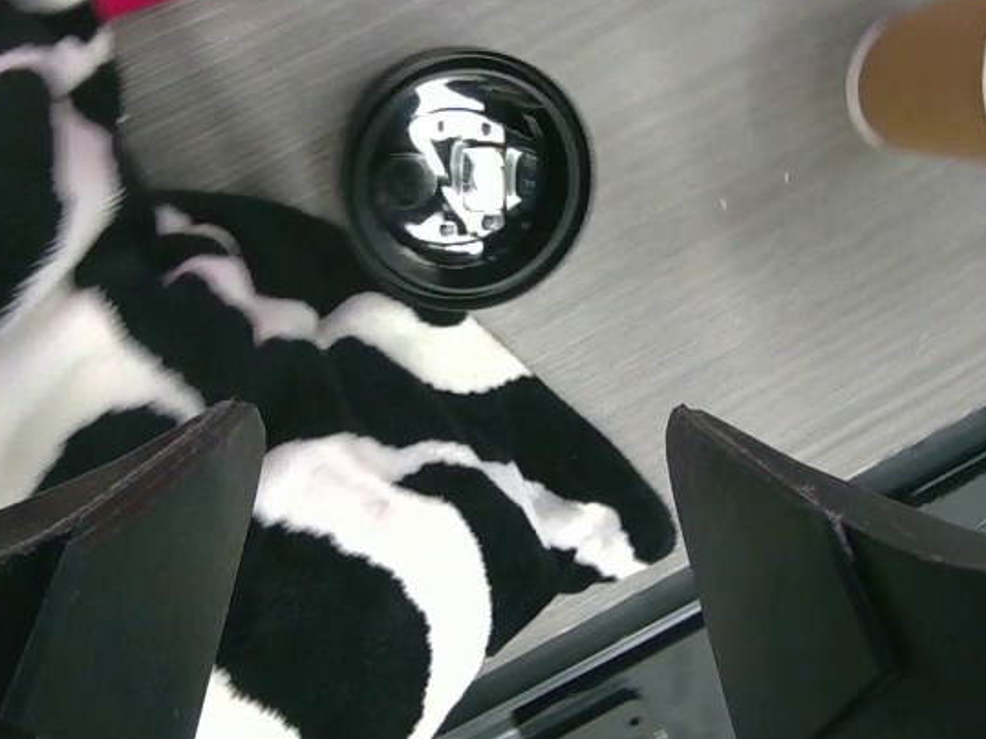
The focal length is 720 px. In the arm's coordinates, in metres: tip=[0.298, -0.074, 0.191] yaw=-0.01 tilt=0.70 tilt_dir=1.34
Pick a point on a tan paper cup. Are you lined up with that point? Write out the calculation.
Tan paper cup: at (955, 75)
Where the gripper would land, going straight down: (402, 309)
Error right in the image ≈ 0.205 m
Error up in the image ≈ 0.090 m
Image right, in the arm's axes = (cos(yaw), sin(yaw)) = (cos(-0.01), sin(-0.01)) = (1.000, -0.010)
Image up, in the arm's axes = (-sin(yaw), cos(yaw)) = (0.010, 1.000)
Move = error right × image right + error up × image up = 0.205 × (1.000, -0.010) + 0.090 × (0.010, 1.000) = (0.206, 0.088) m
New position = tip + move = (0.298, -0.074) + (0.206, 0.088) = (0.504, 0.014) m
Length of the move = √(0.206² + 0.088²) = 0.224 m
Lined up (within 0.02 m)? 0.224 ≥ 0.02, so no
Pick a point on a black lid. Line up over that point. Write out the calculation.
Black lid: at (467, 163)
Where the gripper would land, going straight down: (402, 309)
Error right in the image ≈ 0.022 m
Error up in the image ≈ 0.056 m
Image right, in the arm's axes = (cos(yaw), sin(yaw)) = (cos(-0.01), sin(-0.01)) = (1.000, -0.010)
Image up, in the arm's axes = (-sin(yaw), cos(yaw)) = (0.010, 1.000)
Move = error right × image right + error up × image up = 0.022 × (1.000, -0.010) + 0.056 × (0.010, 1.000) = (0.023, 0.056) m
New position = tip + move = (0.298, -0.074) + (0.023, 0.056) = (0.321, -0.018) m
Length of the move = √(0.023² + 0.056²) = 0.061 m
Lined up before the move (within 0.02 m)? 0.061 ≥ 0.02, so no
